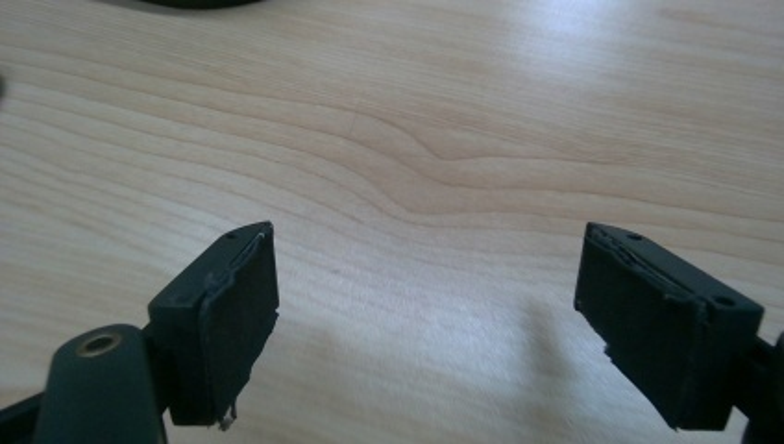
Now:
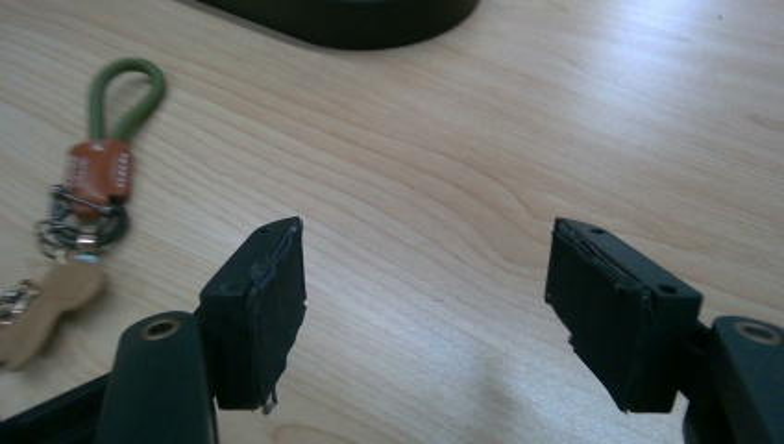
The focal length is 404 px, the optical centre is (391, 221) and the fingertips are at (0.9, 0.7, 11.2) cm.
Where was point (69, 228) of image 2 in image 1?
out of view
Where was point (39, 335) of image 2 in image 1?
out of view
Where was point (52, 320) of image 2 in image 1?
out of view
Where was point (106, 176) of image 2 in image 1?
out of view
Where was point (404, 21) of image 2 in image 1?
out of view
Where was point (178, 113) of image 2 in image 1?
[20, 111]
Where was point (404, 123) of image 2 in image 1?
[285, 79]
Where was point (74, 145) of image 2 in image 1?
out of view
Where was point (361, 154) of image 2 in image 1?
[238, 122]
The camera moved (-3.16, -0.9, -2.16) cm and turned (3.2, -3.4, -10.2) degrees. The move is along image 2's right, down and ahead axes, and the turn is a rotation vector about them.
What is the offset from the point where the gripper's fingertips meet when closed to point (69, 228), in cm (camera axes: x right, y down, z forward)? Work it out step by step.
In image 1: out of view, so can't triangulate
Depth ≈ 16.5 cm
Right of the camera = (x - centre x) × depth / focal length = (69 - 391) × 16.5 / 404 = -13.2 cm
Down from the camera = (y - centre y) × depth / focal length = (228 - 221) × 16.5 / 404 = 0.3 cm
Offset = (right, down, depth) - fingertips = (-13.2, 0.3, 16.5) - (0.9, 0.7, 11.2) = (-14.1, -0.4, 5.3) cm
Would the fingertips close on that exact spot? no
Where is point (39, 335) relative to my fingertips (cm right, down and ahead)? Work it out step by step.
In image 1: out of view, so can't triangulate
Depth ≈ 14.2 cm
Right of the camera ≈ -12.5 cm
Down from the camera ≈ 4.1 cm
Offset = (right, down, depth) - fingertips = (-12.5, 4.1, 14.2) - (0.9, 0.7, 11.2) = (-13.4, 3.4, 3.0) cm
Would the fingertips close on that exact spot? no
